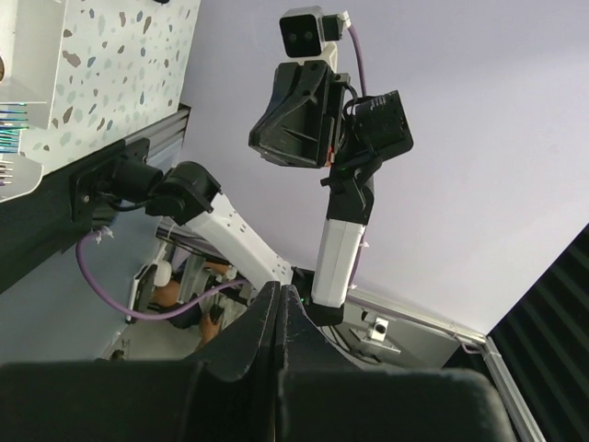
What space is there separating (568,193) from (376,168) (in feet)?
1.904

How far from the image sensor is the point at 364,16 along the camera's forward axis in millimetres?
658

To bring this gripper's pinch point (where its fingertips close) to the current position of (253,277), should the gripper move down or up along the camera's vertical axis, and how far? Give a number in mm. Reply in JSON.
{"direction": "down", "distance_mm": 63}

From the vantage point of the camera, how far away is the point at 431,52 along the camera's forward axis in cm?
67.3

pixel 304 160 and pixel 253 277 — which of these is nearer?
pixel 304 160

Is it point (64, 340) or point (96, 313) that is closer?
point (64, 340)

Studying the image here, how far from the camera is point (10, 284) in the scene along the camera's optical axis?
1.278 ft

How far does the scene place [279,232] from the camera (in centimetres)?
89.1

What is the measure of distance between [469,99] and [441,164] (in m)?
0.138

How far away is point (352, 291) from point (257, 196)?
350 millimetres

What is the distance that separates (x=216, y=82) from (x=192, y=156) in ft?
0.579

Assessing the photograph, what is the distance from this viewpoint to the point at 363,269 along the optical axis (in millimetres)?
917

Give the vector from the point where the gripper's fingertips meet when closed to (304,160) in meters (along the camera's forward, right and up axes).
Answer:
(0.188, 0.012, 0.084)

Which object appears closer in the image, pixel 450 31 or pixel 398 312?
pixel 450 31

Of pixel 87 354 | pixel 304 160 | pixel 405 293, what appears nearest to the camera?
pixel 304 160

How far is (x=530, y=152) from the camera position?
2.427ft

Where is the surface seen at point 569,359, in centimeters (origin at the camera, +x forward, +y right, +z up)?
(196.1, 148.7, -74.9)

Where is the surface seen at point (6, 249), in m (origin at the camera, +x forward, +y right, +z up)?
(0.363, -0.301, -0.026)

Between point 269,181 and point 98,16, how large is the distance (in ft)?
1.614

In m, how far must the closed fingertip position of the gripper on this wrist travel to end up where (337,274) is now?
0.419

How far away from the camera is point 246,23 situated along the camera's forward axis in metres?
0.682

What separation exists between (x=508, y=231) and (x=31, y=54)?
0.899 meters

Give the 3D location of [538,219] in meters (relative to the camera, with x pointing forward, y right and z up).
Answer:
(0.806, 0.541, 0.010)

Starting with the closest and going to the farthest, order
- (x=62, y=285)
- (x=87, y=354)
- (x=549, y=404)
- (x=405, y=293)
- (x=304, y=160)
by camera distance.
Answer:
(x=304, y=160) < (x=62, y=285) < (x=87, y=354) < (x=405, y=293) < (x=549, y=404)

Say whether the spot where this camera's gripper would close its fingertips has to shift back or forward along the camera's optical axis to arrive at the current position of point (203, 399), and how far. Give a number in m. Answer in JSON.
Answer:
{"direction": "back", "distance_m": 0.111}

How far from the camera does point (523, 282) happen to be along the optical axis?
0.888 m

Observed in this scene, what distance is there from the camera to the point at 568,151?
2.400 feet
